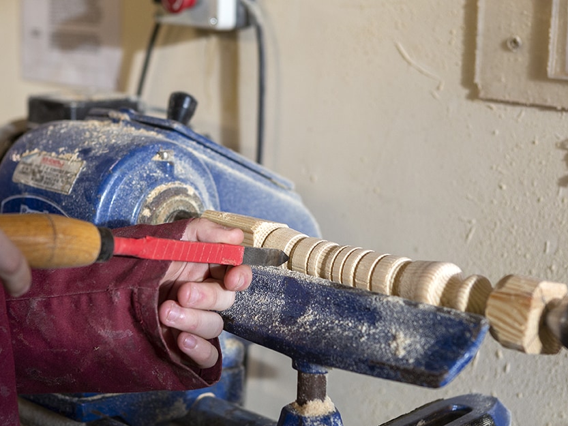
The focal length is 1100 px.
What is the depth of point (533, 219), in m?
1.096
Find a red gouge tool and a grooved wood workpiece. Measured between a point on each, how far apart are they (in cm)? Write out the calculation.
Red gouge tool: at (102, 245), depth ≈ 78.3 cm
Grooved wood workpiece: at (419, 281), depth ≈ 80.3 cm
Offset across the image ≈ 23.0 cm
Depth offset = 80.3 - 78.3 = 2.0 cm
Distance = √(offset across the image² + depth offset²) = √(23.0² + 2.0²) = 23.1 cm
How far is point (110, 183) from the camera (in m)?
0.985
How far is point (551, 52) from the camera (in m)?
1.034
